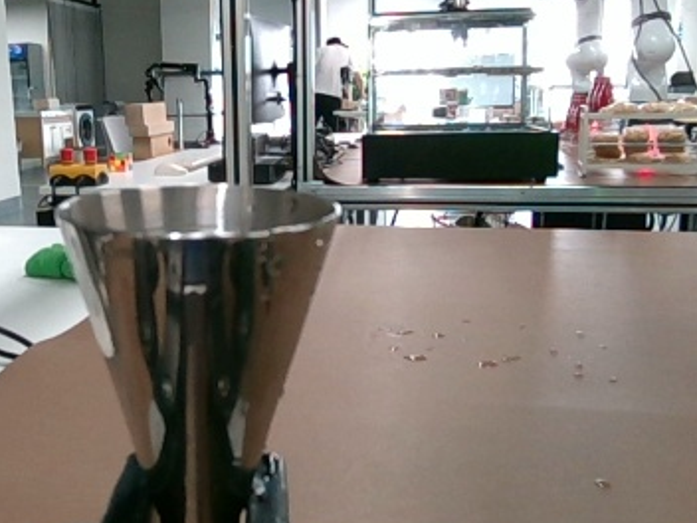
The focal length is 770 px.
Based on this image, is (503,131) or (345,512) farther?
(503,131)

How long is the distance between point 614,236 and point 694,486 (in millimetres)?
827

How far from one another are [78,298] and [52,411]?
1.262 feet

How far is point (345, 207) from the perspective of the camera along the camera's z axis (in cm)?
192.3

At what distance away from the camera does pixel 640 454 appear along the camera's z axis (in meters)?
0.539

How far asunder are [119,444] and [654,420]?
38.7 centimetres

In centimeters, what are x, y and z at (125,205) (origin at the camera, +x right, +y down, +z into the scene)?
(-4.0, -1.0, 13.4)

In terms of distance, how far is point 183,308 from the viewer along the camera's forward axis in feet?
0.365

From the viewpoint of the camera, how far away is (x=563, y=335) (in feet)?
2.571

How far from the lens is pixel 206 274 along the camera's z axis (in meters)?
0.110

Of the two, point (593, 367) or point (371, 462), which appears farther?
point (593, 367)

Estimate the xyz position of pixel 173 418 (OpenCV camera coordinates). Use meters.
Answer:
(-0.028, 0.025, 0.119)

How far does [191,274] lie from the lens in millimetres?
110

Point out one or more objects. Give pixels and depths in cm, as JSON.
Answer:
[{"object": "jigger", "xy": [200, 315], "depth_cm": 11.2}]

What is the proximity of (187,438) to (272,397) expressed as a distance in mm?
15

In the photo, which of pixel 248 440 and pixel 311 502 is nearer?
pixel 248 440

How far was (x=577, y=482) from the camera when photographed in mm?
499

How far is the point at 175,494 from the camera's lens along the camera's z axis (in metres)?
0.126
